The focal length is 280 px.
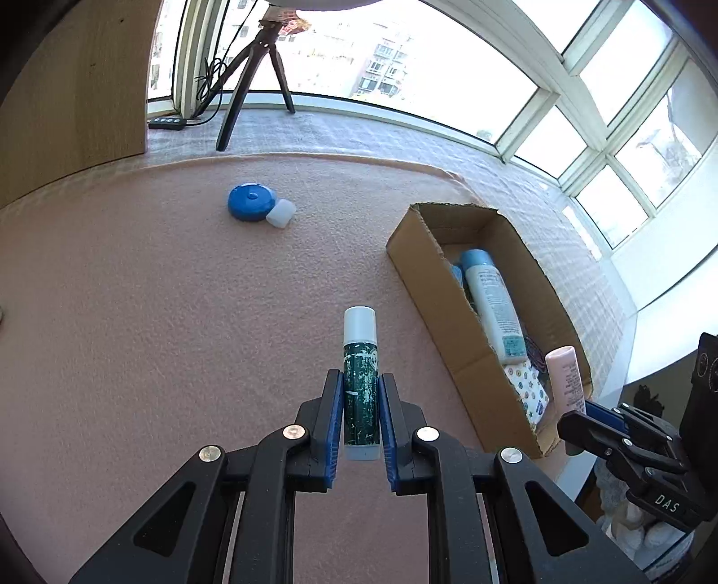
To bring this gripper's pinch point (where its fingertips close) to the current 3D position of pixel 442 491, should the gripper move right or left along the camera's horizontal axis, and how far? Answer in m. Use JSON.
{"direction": "right", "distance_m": 0.021}

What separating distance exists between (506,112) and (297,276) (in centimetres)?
86.7

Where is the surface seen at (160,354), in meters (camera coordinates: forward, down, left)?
(0.162, 0.035, 0.146)

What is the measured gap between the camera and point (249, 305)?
20.8 centimetres

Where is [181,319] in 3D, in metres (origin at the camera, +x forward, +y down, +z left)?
(0.180, 0.010, 0.138)

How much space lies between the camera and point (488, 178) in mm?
581

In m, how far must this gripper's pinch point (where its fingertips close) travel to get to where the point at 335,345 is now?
0.091

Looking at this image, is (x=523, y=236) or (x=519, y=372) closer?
(x=519, y=372)

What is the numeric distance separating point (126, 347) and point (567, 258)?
0.834 metres

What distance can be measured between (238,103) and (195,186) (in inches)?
5.34

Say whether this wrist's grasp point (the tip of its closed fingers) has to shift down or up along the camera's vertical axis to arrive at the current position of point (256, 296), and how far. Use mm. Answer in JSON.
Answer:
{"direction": "up", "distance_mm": 43}

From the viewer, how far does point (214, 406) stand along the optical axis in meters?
0.162

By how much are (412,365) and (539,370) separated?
16.5 cm

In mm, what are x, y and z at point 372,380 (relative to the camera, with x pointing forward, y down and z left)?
(116, 32, -5)

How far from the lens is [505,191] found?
1.908 ft

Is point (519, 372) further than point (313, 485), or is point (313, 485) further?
point (519, 372)

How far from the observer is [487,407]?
0.206 meters

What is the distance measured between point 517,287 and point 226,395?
349 millimetres

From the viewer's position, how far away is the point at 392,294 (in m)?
0.267

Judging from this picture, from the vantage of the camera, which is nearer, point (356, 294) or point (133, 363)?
point (133, 363)

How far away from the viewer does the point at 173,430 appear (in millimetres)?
142

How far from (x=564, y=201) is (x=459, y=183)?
956 millimetres

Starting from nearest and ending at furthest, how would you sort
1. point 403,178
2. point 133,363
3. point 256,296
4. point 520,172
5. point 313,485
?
1. point 313,485
2. point 133,363
3. point 256,296
4. point 403,178
5. point 520,172

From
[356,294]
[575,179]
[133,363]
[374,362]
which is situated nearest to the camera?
[374,362]

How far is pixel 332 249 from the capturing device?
268 mm

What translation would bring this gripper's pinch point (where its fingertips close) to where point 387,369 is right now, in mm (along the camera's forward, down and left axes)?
(94, 17, -22)

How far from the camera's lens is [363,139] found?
1.415ft
